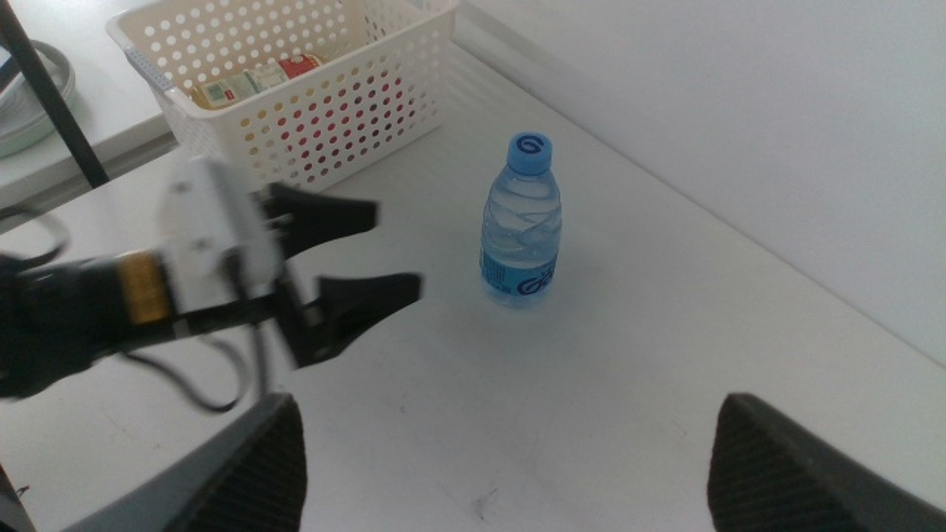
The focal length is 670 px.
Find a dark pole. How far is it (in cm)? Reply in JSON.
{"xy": [15, 37], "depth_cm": 54.1}
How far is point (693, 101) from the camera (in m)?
0.619
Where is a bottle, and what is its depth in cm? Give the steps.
Position in the image: (523, 204)
Endpoints: (484, 217), (561, 221)
Size in pixels = √((561 − 484)² + (221 − 217)²) = 77 px
Actual size ≈ 6.0 cm
Distance = focal length × actual size / size in pixels = 670 × 6.0 / 77 = 52.2 cm
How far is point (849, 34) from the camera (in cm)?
48.1
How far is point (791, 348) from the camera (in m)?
0.588
